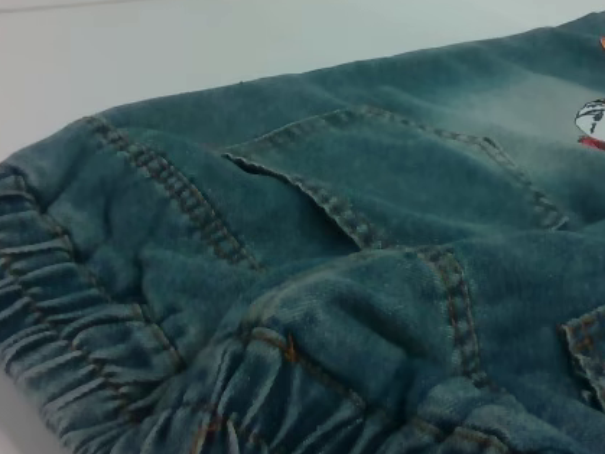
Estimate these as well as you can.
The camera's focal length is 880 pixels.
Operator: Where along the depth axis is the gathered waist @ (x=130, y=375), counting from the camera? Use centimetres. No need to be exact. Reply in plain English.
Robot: From the lens, the gathered waist @ (x=130, y=375) is about 25cm away.
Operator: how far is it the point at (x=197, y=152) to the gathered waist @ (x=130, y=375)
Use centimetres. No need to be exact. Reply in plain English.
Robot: A string stretched from the point at (x=197, y=152) to the gathered waist @ (x=130, y=375) would measure 11cm.
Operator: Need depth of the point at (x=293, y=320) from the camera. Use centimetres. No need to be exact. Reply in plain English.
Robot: From the lens, the point at (x=293, y=320) is about 24cm away.
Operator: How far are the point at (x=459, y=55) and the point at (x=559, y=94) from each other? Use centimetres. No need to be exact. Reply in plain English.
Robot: The straight-line distance between the point at (x=459, y=55) and the point at (x=559, y=94) is 6cm.
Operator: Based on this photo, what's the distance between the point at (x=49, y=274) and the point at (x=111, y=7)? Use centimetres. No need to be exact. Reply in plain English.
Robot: The point at (x=49, y=274) and the point at (x=111, y=7) sit about 27cm from each other.
